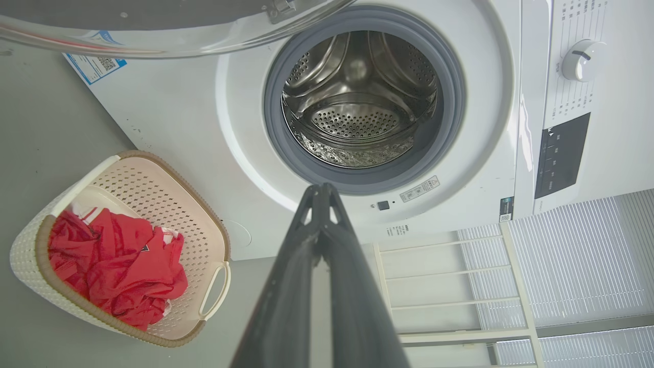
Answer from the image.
Q: How far does the white rack near column 450, row 286 lie from the point of view of this shot?
A: 168.2 cm
Q: Hey, which is nearer the camera, the spot at column 87, row 145 or the spot at column 568, row 325?
A: the spot at column 87, row 145
Q: how far between the white rack near column 450, row 286 and the spot at column 568, row 325
A: 66.6 cm
Q: Please tell me the depth of the spot at column 563, row 197 as seen from the camera.
A: 48.7 cm
